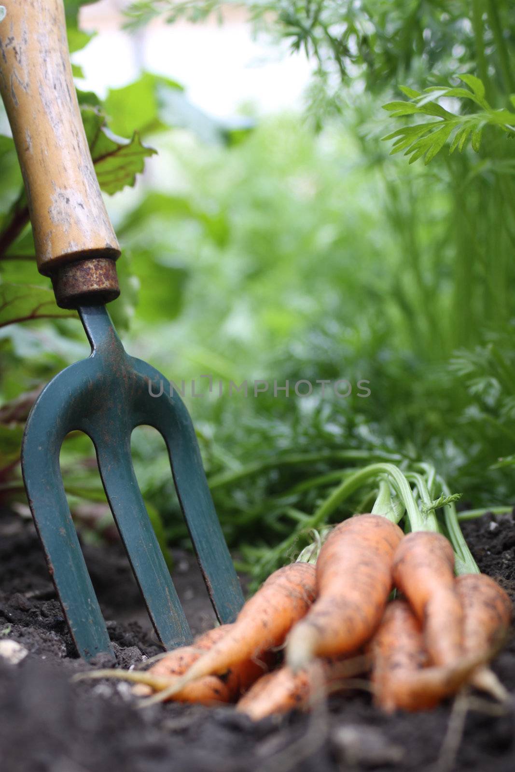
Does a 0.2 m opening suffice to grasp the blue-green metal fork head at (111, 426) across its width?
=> yep
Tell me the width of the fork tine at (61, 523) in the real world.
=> about 0.012 m
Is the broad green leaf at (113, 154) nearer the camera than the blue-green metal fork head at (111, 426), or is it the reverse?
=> the blue-green metal fork head
